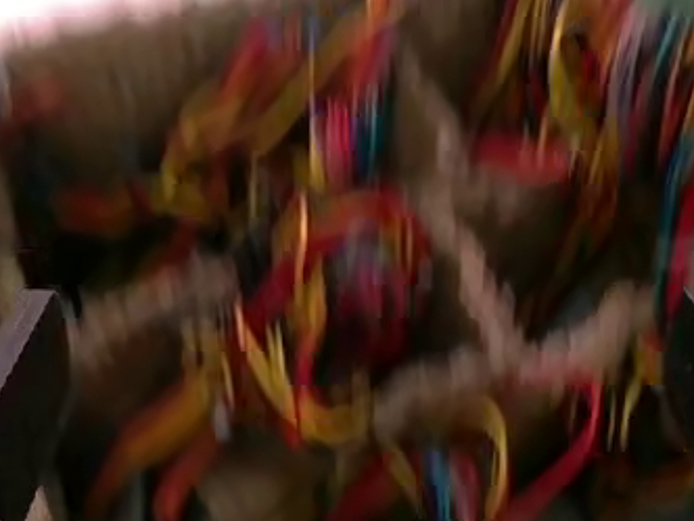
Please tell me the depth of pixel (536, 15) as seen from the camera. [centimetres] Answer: It's 33.9 cm away.
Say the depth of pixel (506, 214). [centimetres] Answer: The depth is 31.3 cm.
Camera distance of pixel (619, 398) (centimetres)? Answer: Around 29.5 cm.
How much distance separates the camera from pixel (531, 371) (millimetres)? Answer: Estimated at 279 mm.
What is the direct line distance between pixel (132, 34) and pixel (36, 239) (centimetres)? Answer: About 8.1 cm apart.
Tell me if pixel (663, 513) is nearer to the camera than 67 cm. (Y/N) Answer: Y
